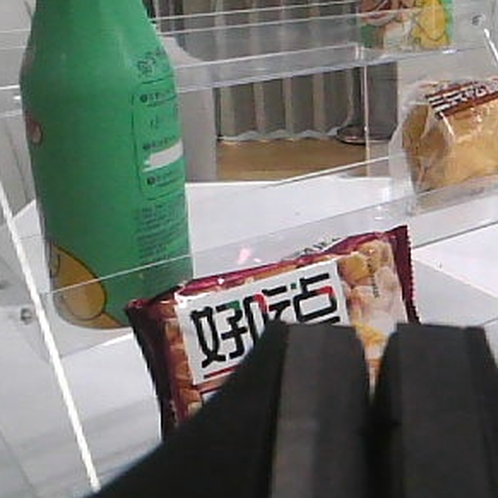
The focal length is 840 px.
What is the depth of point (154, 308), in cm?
34.7
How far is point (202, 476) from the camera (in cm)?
7.8
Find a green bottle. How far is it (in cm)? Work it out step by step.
Pixel: (98, 93)
Edges: (23, 94), (172, 74)
Span in pixels = sqrt((172 - 23)^2 + (94 - 74)^2) = 150 px
Physical span: about 6.2 cm
Depth = focal length * physical span / span in pixels = 840 * 6.2 / 150 = 34.7 cm
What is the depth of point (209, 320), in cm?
35.4
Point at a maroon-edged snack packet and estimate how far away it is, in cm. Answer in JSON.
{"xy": [197, 329], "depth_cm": 35.1}
